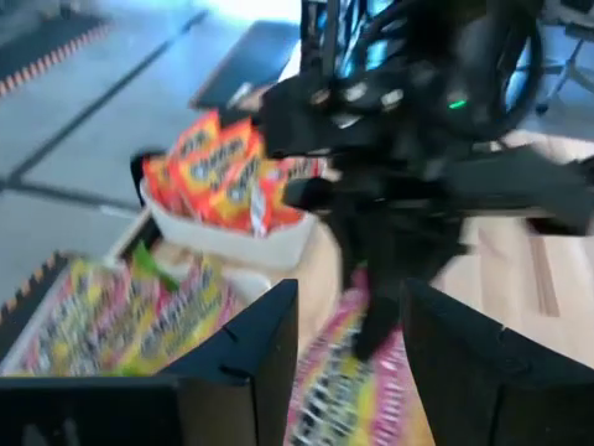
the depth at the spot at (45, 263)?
5.1 feet
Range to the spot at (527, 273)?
1.6 feet
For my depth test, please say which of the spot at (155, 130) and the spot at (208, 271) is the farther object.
The spot at (155, 130)
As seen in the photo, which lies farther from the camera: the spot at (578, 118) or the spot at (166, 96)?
The spot at (166, 96)
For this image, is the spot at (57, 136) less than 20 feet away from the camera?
Yes
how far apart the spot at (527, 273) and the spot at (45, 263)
5.4 feet
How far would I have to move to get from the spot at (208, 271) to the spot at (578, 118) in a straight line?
8.3 feet
